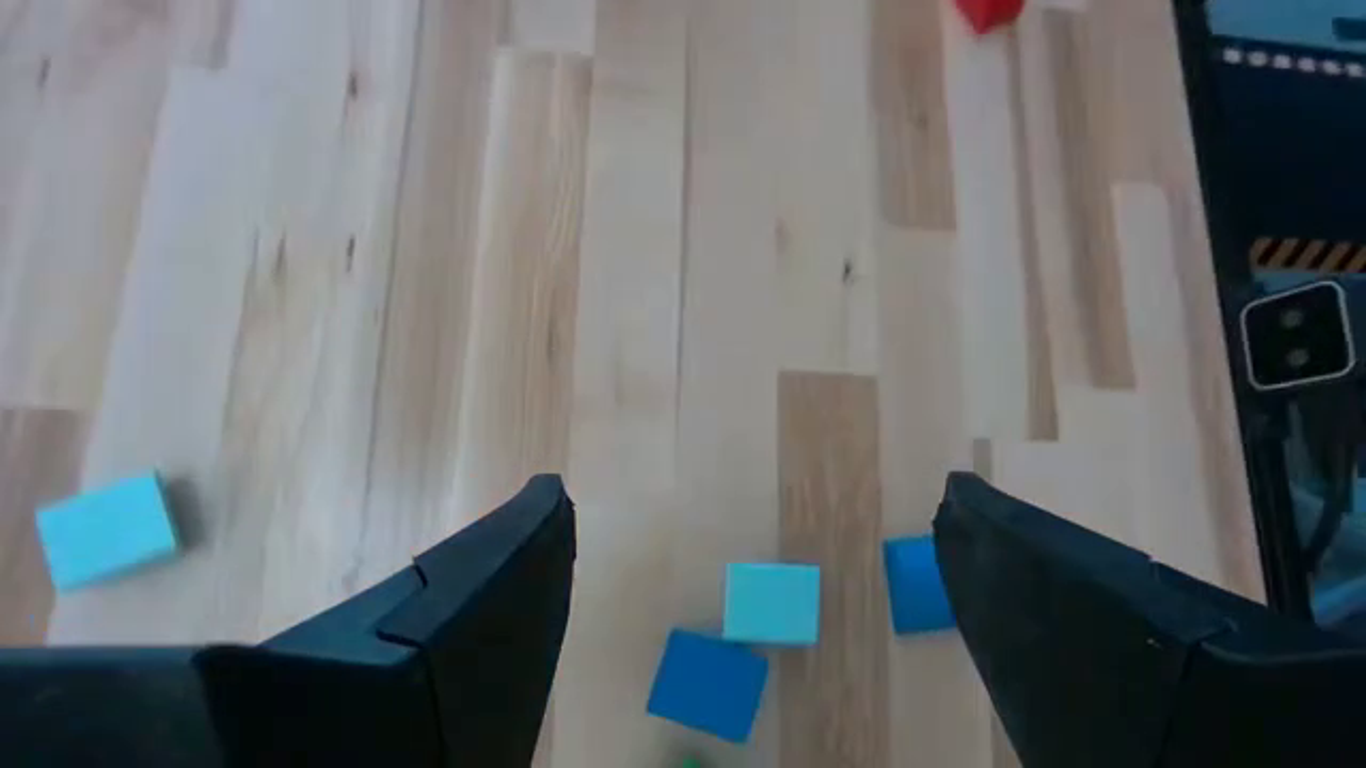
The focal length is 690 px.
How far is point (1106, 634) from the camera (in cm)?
6.7
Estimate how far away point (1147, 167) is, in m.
0.355
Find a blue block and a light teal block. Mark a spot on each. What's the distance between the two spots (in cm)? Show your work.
Blue block: pixel (713, 673), depth ≈ 25.1 cm
Light teal block: pixel (771, 587), depth ≈ 26.3 cm
Difference across the image ≈ 3.6 cm
Depth difference = 26.3 - 25.1 = 1.2 cm
Total distance = √(difference across the image² + depth difference²) = √(3.6² + 1.2²) = 3.8 cm
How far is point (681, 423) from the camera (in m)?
0.289
